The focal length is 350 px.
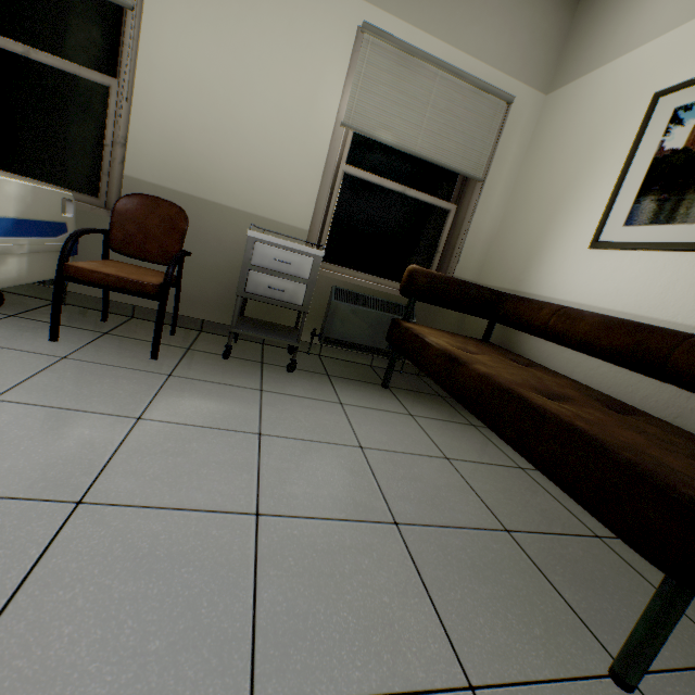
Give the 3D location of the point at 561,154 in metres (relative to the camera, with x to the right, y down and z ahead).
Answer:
(1.61, -1.45, 2.61)

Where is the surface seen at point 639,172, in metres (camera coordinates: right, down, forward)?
(1.69, -1.01, 2.01)

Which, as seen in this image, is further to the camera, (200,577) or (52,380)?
(52,380)

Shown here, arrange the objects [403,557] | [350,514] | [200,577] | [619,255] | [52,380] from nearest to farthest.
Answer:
1. [200,577]
2. [403,557]
3. [350,514]
4. [52,380]
5. [619,255]

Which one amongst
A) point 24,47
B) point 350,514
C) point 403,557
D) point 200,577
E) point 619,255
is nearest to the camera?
point 200,577

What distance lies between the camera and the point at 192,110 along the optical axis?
2416 mm

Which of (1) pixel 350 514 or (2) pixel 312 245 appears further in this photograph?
(2) pixel 312 245

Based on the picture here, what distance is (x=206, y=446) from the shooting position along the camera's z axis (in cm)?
140

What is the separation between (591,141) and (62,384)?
3433 mm

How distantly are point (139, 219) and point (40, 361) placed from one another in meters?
1.09

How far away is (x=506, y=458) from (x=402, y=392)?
90 centimetres

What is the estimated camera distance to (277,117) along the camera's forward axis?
254 cm

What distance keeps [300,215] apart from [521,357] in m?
1.98

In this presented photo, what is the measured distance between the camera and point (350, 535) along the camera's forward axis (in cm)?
115

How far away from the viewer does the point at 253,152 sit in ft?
8.43

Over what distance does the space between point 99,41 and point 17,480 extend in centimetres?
288

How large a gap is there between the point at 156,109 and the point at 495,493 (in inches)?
124

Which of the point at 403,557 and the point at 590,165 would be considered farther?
the point at 590,165

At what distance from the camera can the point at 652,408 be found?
1716mm

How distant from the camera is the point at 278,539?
3.47 feet

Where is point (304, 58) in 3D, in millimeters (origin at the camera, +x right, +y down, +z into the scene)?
(-305, -2058, 2471)

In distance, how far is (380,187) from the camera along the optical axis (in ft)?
9.70

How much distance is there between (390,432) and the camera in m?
1.99
